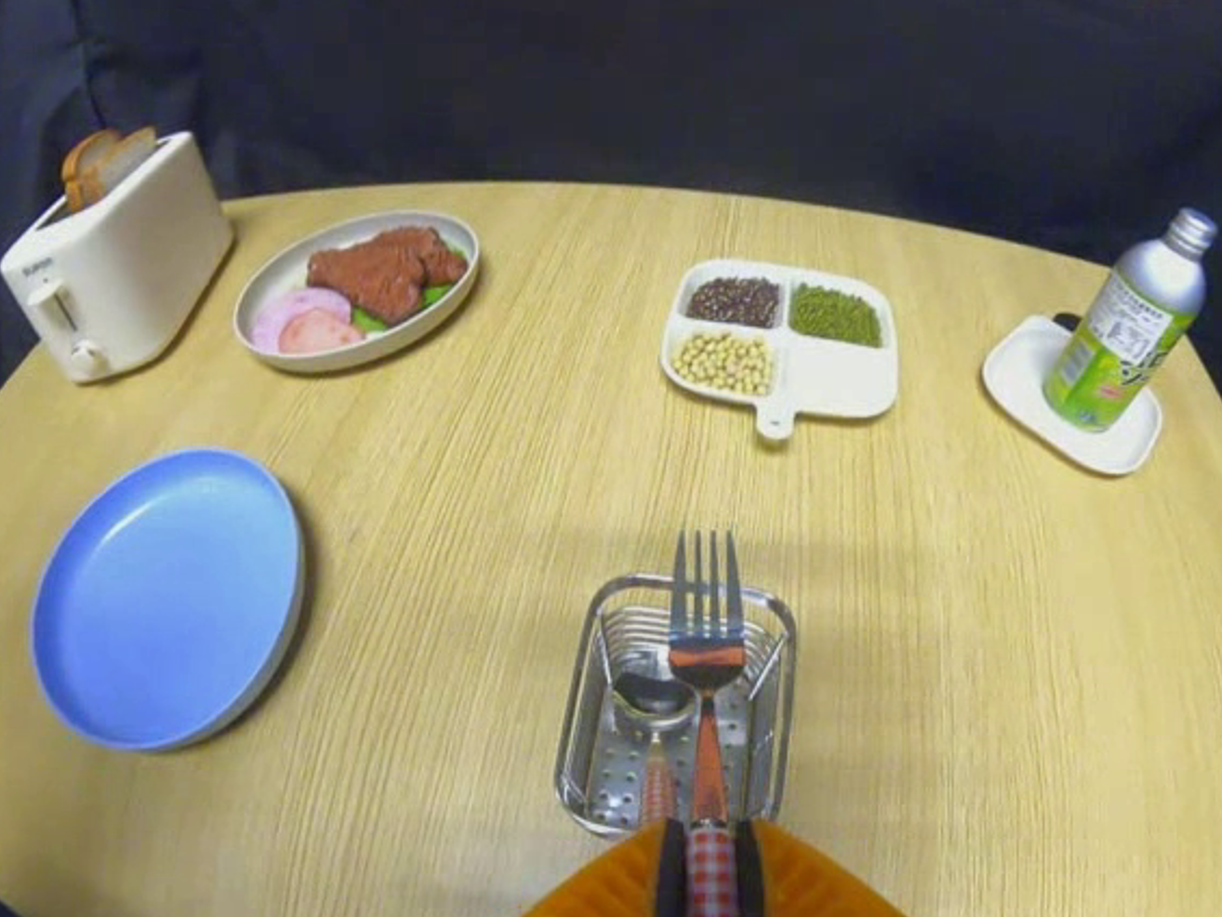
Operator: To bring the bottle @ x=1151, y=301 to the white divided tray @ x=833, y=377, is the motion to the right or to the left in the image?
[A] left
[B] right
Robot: A
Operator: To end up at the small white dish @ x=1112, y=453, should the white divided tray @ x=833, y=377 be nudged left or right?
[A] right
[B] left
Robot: A
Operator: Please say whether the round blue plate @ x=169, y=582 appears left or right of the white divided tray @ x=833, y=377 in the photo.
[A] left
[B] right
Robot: A
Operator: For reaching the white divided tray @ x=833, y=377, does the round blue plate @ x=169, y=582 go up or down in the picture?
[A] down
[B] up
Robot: B
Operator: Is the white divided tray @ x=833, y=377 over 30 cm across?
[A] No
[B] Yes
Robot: A
